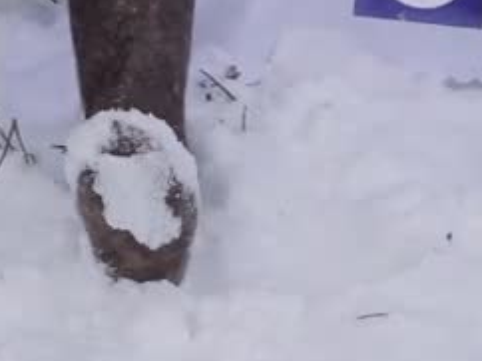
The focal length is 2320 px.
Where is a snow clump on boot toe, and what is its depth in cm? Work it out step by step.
Pixel: (134, 172)
Edges: (92, 116), (180, 234)
Size in pixels = sqrt((180 - 92)^2 + (234 - 116)^2) = 147 px
True size: about 12.7 cm
Distance from the camera = focal length * true size / size in pixels = 2320 * 12.7 / 147 = 200.4 cm
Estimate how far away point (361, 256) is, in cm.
212.5
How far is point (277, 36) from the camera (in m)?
2.392
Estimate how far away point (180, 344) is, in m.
2.000
